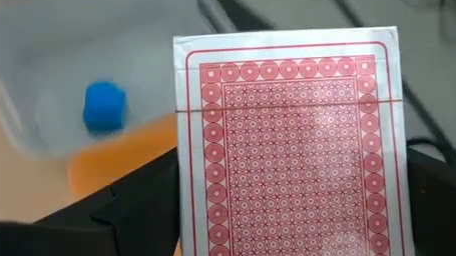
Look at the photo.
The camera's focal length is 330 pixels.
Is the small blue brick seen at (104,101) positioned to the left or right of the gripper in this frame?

left

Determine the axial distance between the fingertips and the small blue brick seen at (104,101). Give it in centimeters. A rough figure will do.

16 centimeters

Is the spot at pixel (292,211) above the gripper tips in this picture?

no

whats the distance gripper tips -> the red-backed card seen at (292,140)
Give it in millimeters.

21 millimeters

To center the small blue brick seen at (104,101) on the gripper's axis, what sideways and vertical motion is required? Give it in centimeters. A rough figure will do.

14 centimeters to the left and 4 centimeters down

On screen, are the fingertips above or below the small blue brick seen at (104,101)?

below

